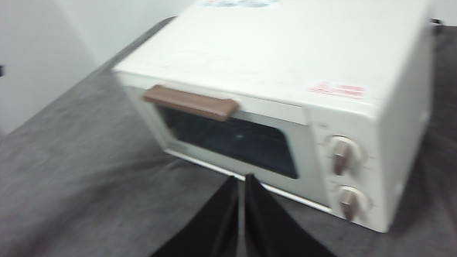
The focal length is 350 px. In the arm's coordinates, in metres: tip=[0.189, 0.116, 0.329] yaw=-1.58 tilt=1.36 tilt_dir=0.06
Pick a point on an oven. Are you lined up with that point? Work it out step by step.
Oven: pixel (286, 107)
Going straight down, the gripper lands: below the picture
Gap right in the picture ≈ 0.013 m
Gap up in the picture ≈ 0.192 m
Picture right, in the arm's axes = (cos(yaw), sin(yaw)) = (cos(-1.58), sin(-1.58)) = (-0.009, -1.000)
Picture up, in the arm's axes = (-sin(yaw), cos(yaw)) = (1.000, -0.009)
Move = gap right × picture right + gap up × picture up = 0.013 × (-0.009, -1.000) + 0.192 × (1.000, -0.009) = (0.192, -0.015) m
Target = tip + move = (0.189, 0.116) + (0.192, -0.015) = (0.381, 0.101) m
Distance to move = √(0.192² + (-0.015)²) = 0.193 m
Lined up (within 0.02 m)? 0.193 ≥ 0.02, so no
